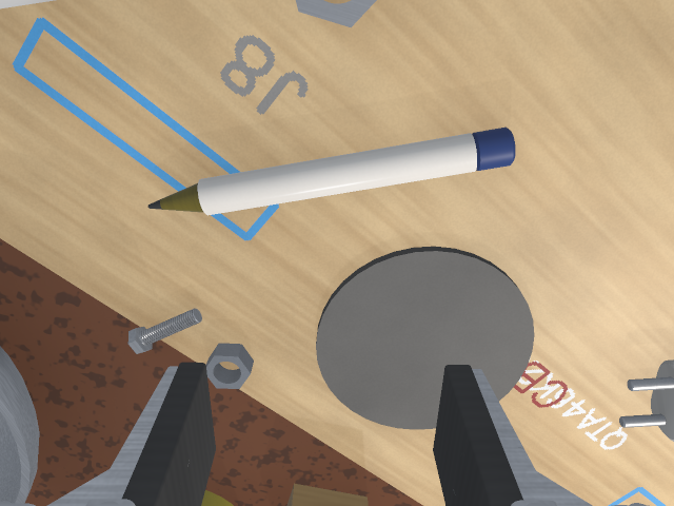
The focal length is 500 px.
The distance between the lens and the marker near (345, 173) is 155 mm.
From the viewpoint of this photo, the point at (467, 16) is 147 mm away.
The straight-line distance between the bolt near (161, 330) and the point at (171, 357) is 20 mm.
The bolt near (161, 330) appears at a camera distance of 187 mm.
